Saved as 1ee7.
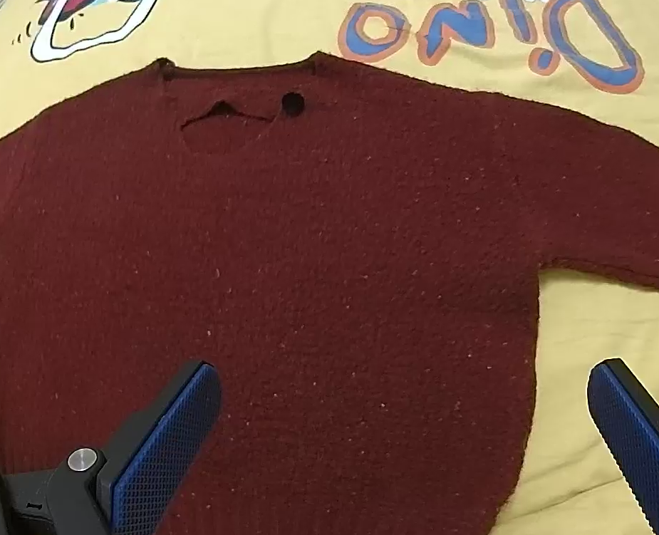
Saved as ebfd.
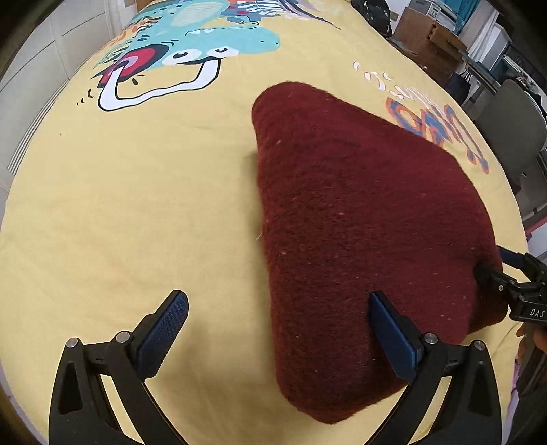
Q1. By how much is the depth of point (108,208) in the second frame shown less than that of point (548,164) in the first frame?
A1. 15.8 centimeters.

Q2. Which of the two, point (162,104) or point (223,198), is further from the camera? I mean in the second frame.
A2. Point (162,104).

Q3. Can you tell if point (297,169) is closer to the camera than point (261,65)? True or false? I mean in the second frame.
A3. True.

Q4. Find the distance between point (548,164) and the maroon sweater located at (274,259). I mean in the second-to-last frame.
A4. ~23.6 centimeters.

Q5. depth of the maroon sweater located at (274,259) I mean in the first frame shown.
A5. ~32.1 centimeters.

